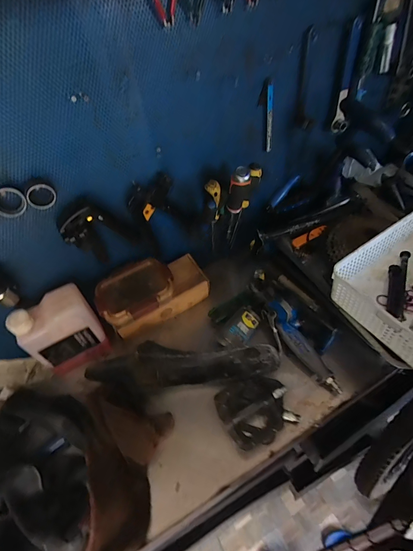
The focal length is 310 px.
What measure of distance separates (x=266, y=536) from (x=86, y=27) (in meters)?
1.427

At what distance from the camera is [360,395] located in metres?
0.559

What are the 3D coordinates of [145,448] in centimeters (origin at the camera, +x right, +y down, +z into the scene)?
(-9.8, 27.8, 50.3)

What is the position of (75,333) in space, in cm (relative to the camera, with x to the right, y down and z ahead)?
(-24.0, 10.6, 57.2)

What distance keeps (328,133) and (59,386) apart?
765 mm

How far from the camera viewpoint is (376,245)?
0.579m

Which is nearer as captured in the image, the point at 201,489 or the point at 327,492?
the point at 201,489

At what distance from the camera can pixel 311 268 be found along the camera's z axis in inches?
26.71

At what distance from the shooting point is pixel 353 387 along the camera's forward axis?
609mm

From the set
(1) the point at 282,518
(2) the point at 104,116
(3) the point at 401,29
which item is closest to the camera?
(2) the point at 104,116

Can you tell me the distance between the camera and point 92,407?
1.770 ft

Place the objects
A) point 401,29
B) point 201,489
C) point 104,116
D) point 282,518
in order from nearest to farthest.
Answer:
1. point 104,116
2. point 201,489
3. point 401,29
4. point 282,518

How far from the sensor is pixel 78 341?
59.2 centimetres

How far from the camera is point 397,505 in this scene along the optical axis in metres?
0.735

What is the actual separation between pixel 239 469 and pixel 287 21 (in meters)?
0.785

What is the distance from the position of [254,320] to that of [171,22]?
510mm

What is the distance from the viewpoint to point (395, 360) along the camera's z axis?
0.511 metres

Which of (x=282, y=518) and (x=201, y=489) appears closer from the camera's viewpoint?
(x=201, y=489)

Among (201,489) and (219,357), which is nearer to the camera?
(201,489)

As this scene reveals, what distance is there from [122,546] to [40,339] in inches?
13.26

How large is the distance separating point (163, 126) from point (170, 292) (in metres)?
0.293

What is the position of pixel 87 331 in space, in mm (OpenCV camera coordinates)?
(-225, 105, 588)

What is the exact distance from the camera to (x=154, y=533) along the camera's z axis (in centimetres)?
46.4
